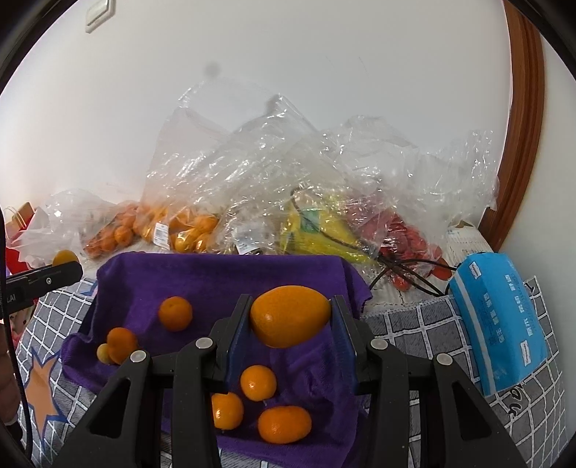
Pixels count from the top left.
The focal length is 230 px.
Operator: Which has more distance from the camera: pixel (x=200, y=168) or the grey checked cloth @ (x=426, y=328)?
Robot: pixel (x=200, y=168)
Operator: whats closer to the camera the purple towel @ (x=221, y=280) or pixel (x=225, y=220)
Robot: the purple towel @ (x=221, y=280)
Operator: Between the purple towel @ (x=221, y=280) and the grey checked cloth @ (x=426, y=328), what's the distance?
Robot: 0.251m
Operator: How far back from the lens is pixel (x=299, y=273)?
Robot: 0.257m
